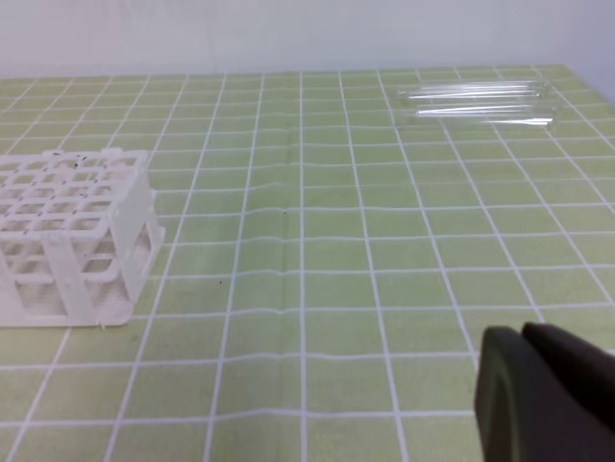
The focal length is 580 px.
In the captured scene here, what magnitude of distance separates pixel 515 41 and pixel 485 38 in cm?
3.8

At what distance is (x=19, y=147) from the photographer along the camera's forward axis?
0.58m

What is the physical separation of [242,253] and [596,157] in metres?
0.34

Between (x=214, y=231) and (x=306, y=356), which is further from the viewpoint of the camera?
(x=214, y=231)

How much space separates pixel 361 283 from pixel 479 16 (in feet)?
1.55

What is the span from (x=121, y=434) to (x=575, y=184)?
15.83 inches

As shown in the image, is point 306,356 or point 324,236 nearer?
point 306,356

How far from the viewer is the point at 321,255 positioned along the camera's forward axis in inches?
16.31

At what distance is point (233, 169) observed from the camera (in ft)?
1.73

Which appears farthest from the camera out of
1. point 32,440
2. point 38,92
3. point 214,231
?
point 38,92

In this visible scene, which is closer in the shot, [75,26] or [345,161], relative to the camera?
[345,161]

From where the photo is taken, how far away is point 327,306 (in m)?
0.37

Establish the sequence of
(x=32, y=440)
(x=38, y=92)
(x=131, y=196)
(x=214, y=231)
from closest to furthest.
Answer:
(x=32, y=440), (x=131, y=196), (x=214, y=231), (x=38, y=92)

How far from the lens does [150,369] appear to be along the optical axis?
12.97 inches

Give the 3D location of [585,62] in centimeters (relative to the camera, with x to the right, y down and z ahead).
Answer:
(36.3, -23.3, 74.1)

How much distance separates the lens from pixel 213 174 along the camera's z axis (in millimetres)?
518

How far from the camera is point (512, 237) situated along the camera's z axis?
1.410 ft

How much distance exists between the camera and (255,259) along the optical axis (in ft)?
1.35

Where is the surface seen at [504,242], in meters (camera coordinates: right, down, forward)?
(0.149, -0.004, 0.424)

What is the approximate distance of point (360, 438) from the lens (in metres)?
0.29

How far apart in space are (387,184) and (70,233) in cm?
27.0

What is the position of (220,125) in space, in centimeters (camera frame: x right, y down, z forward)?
(-8.0, -12.7, 60.8)

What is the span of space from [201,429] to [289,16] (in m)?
0.56
